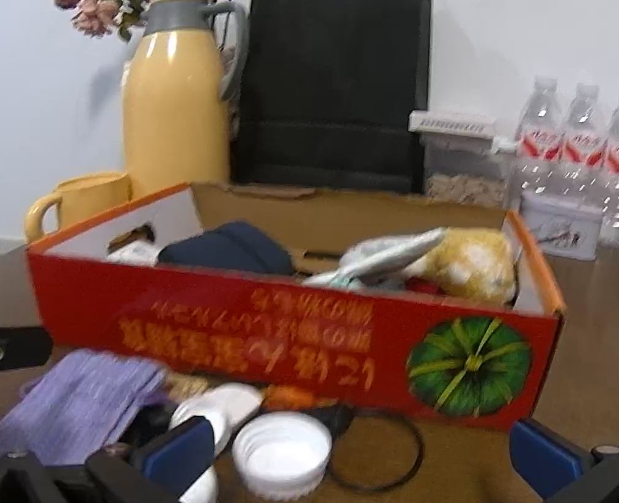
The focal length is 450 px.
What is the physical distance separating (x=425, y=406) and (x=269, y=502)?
3.64 inches

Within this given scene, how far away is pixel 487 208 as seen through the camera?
38.8 cm

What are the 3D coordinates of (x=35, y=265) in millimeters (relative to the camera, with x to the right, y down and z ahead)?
(-186, 3, 268)

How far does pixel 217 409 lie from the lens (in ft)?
0.68

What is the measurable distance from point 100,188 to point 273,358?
361mm

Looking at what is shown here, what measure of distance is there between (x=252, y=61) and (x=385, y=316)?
1.730 ft

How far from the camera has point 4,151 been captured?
103.7 cm

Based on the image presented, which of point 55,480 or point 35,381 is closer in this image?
point 55,480

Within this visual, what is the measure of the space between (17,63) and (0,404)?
1.10 m

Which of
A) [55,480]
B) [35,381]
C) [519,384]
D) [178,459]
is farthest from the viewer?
[35,381]

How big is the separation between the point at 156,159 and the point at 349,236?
25.9 centimetres

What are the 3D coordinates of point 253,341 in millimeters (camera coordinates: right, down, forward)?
(-29, 46, 230)

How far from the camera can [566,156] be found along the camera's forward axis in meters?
0.54

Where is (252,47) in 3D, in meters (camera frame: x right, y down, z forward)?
(-0.089, -0.297, 0.612)

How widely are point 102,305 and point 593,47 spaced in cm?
67.8

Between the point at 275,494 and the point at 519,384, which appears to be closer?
the point at 275,494

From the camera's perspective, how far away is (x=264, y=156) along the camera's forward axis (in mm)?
639

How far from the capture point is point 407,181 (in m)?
0.57

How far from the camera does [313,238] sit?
45.1cm

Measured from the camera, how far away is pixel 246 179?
2.161ft

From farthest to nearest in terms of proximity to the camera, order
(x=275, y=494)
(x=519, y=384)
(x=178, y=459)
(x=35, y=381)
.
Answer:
(x=35, y=381) → (x=519, y=384) → (x=275, y=494) → (x=178, y=459)

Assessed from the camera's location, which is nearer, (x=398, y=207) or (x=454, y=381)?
(x=454, y=381)

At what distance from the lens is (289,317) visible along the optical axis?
218 millimetres
